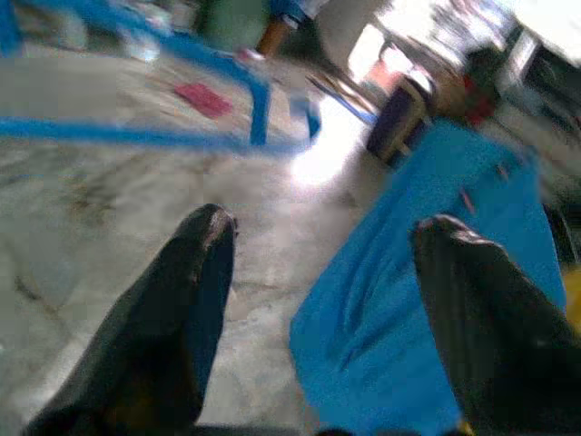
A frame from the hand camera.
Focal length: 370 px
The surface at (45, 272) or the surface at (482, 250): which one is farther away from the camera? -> Farther: the surface at (45, 272)
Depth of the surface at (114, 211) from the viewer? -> The camera is 1097 mm from the surface at (114, 211).
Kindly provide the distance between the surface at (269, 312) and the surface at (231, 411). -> 308 mm or so.
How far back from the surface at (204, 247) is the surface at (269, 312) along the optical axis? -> Around 1028 mm, I think.
